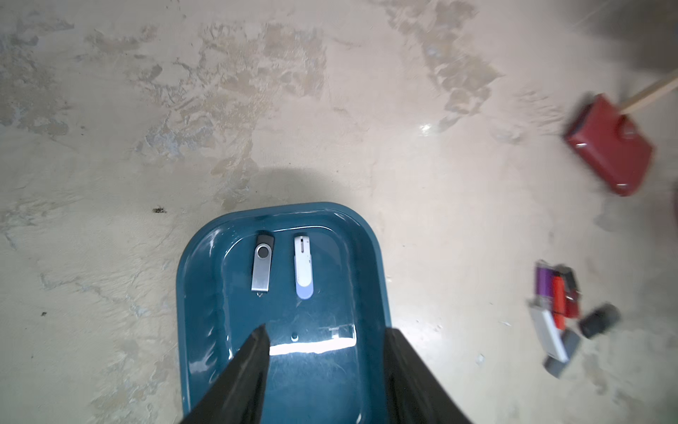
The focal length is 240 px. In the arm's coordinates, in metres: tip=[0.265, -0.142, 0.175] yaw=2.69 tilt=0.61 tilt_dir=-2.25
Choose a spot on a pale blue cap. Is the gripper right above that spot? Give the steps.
Pale blue cap: pixel (304, 292)
Spot straight below the gripper: (307, 278)
Error right in the picture ≈ -0.002 m
Error up in the picture ≈ -0.013 m
Picture right, in the arm's axes = (cos(yaw), sin(yaw)) = (cos(2.69), sin(2.69)) = (-0.900, 0.436)
Picture up, in the arm's axes = (-sin(yaw), cos(yaw)) = (-0.436, -0.900)
Move = error right · picture right + error up · picture up = -0.002 · (-0.900, 0.436) + (-0.013) · (-0.436, -0.900) = (0.007, 0.011) m
Goal = tip + move = (0.265, -0.142) + (0.007, 0.011) = (0.272, -0.131) m
Length of the move = √(0.007² + 0.011²) = 0.013 m
Lined up (within 0.02 m)? 0.013 < 0.02, so yes
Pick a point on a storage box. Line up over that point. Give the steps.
Storage box: pixel (191, 293)
Spot straight below the gripper: (307, 278)
Error right in the picture ≈ -0.093 m
Error up in the picture ≈ -0.002 m
Picture right, in the arm's axes = (cos(yaw), sin(yaw)) = (cos(2.69), sin(2.69)) = (-0.900, 0.436)
Picture up, in the arm's axes = (-sin(yaw), cos(yaw)) = (-0.436, -0.900)
Move = error right · picture right + error up · picture up = -0.093 · (-0.900, 0.436) + (-0.002) · (-0.436, -0.900) = (0.085, -0.039) m
Goal = tip + move = (0.265, -0.142) + (0.085, -0.039) = (0.350, -0.181) m
Length of the move = √(0.085² + (-0.039)²) = 0.094 m
Lined up to begin with (within 0.02 m)? 0.094 ≥ 0.02, so no
